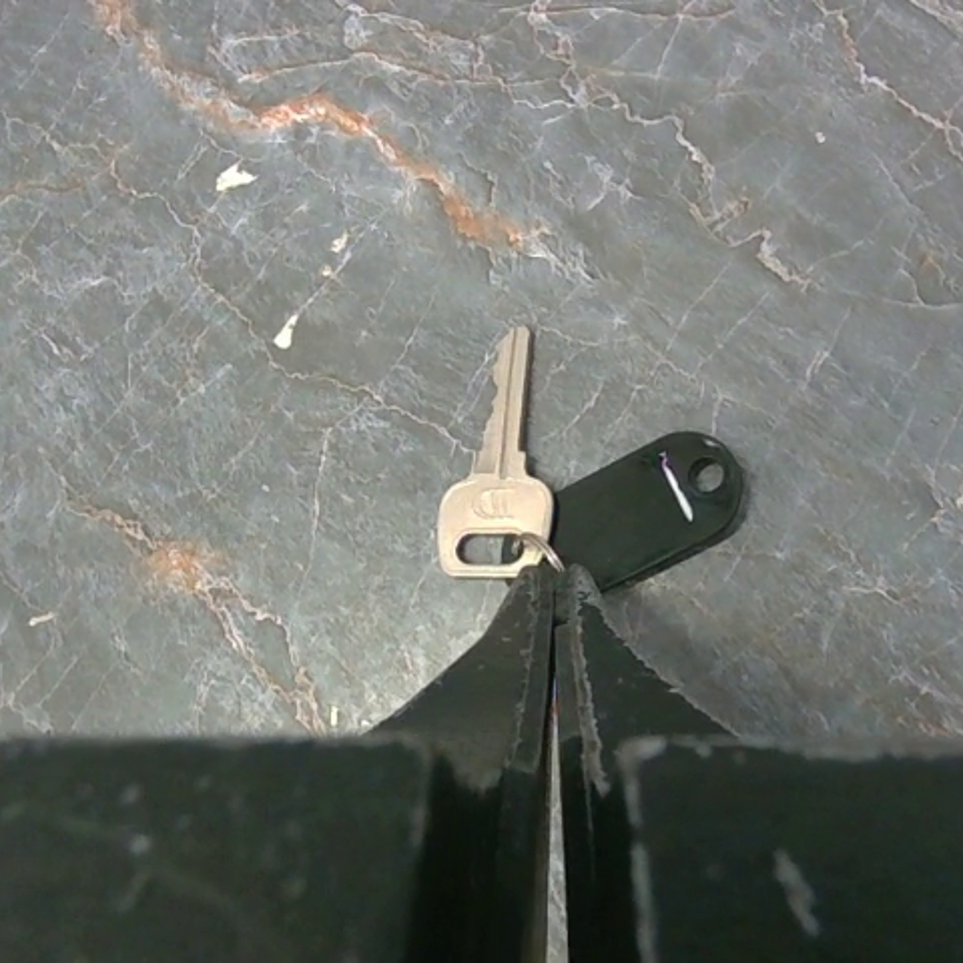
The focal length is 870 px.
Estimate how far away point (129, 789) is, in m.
0.033
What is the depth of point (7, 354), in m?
0.218
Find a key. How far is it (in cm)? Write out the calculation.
Pixel: (500, 502)
Edge pixels: (495, 358), (495, 576)
Size in pixels = 576 - 358 = 218 px
True size ≈ 4.6 cm
Distance = focal length · true size / size in pixels = 870 · 4.6 / 218 = 18.4 cm
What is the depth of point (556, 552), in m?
0.165
